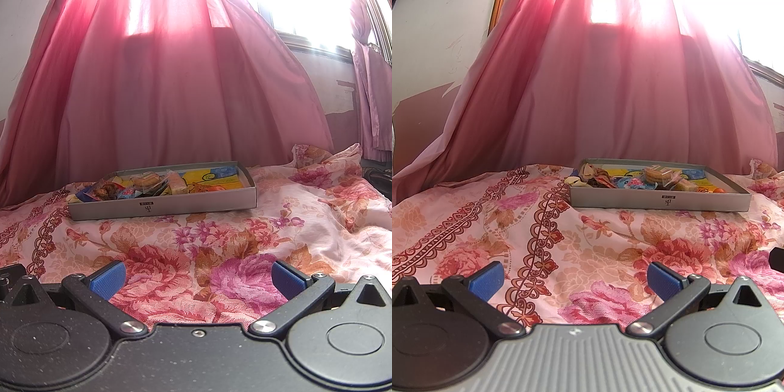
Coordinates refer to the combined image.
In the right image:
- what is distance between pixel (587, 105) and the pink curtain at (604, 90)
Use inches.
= 3.0
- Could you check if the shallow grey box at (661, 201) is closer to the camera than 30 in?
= yes
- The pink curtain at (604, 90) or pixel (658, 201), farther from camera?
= pink curtain at (604, 90)
